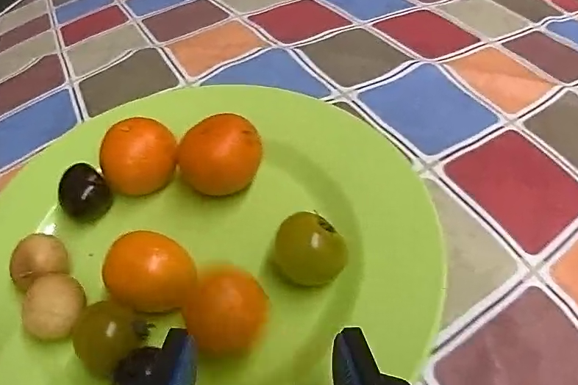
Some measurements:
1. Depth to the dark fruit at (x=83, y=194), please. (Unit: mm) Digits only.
205
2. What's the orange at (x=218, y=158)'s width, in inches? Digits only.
1.5
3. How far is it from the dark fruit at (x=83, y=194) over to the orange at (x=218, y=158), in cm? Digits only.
6.8
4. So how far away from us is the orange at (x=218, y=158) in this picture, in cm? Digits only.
19.7
